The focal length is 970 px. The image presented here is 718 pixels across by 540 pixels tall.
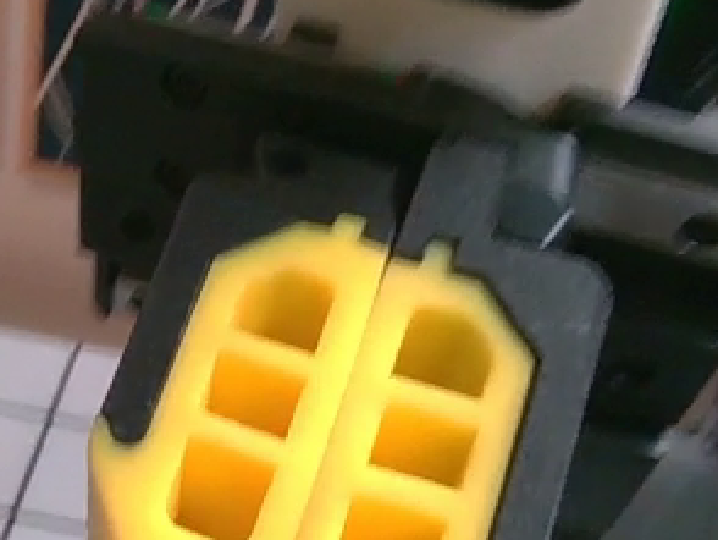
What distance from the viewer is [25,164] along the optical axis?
28.50 inches

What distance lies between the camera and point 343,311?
4.50 inches

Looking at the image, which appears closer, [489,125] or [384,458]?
[384,458]

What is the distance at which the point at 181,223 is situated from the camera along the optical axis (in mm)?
118

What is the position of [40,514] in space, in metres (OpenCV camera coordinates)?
(-0.191, 0.146, 0.551)

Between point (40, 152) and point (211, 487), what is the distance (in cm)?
66.4

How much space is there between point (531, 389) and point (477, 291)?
13mm

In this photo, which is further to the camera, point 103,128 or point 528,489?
point 103,128

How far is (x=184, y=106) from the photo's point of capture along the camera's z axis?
137 millimetres

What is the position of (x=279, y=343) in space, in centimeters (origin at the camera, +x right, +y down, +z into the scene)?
(-1.0, 0.9, 12.2)

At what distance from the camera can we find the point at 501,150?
0.427 feet

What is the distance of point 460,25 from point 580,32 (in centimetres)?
1.6

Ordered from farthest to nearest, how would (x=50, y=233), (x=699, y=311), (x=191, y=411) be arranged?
(x=50, y=233) → (x=699, y=311) → (x=191, y=411)

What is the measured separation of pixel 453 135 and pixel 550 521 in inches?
2.03

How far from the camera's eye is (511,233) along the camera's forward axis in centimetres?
12.3

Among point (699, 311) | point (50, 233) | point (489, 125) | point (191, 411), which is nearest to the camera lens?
point (191, 411)

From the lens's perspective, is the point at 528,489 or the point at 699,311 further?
the point at 699,311

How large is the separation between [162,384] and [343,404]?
20 millimetres

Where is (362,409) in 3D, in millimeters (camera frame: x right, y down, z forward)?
(0, 16, 109)

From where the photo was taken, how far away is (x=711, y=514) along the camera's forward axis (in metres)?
0.730

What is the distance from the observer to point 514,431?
110 millimetres

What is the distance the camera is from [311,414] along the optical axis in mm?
107

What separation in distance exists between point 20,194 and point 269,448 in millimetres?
681
